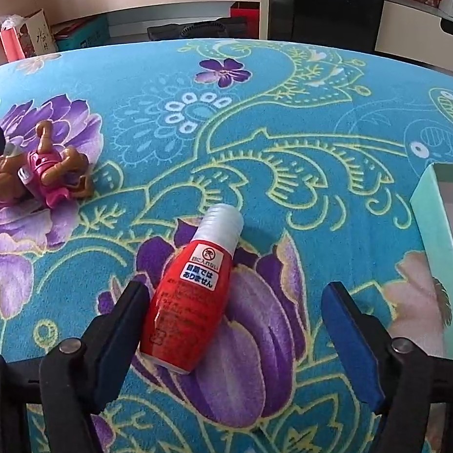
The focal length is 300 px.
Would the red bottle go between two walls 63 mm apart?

Yes.

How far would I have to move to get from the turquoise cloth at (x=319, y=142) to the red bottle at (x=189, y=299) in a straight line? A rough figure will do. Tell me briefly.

About 122 mm.

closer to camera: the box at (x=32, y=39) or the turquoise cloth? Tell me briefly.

The turquoise cloth, I think.

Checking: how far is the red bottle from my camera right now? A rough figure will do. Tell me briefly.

It's about 105 mm away.

